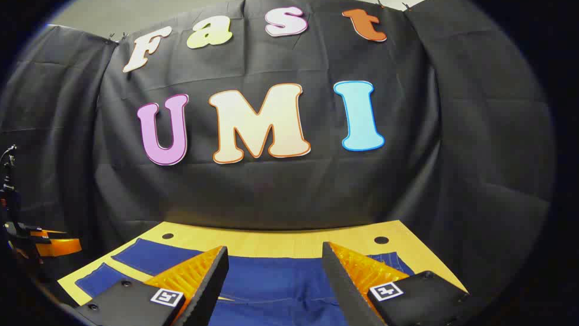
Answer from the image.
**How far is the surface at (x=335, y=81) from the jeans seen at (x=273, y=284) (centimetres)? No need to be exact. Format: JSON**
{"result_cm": 74}

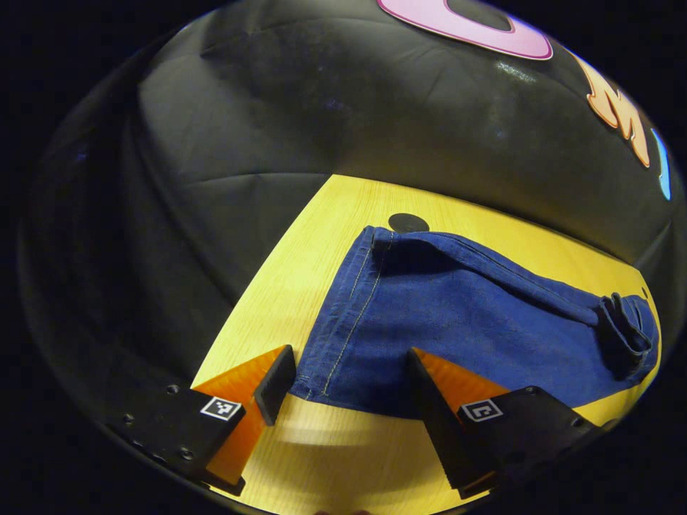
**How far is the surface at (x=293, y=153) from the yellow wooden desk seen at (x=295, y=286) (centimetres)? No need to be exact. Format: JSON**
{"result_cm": 18}

